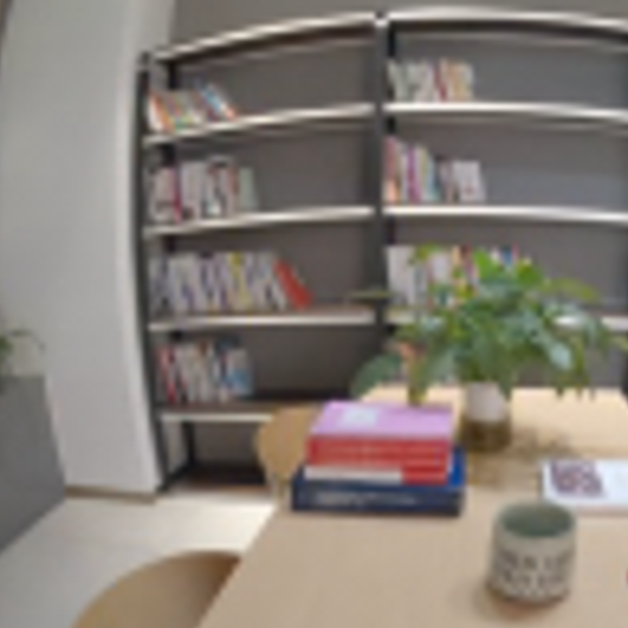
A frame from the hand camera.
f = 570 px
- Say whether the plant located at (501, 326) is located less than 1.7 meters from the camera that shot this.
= yes
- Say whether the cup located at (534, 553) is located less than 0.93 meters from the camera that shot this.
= yes
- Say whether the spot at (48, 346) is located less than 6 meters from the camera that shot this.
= yes
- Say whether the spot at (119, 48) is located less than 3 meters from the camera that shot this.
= yes
